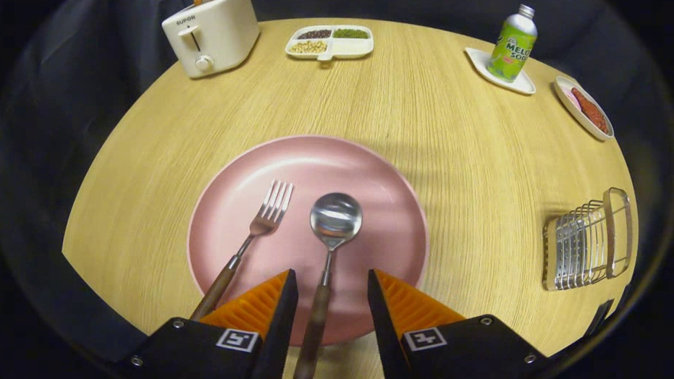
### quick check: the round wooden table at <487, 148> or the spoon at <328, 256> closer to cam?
spoon

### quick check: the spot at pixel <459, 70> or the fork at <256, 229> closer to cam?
fork at <256, 229>

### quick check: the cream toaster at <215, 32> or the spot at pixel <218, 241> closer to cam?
spot at pixel <218, 241>

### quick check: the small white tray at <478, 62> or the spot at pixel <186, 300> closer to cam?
spot at pixel <186, 300>

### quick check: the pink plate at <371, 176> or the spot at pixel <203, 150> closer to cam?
pink plate at <371, 176>

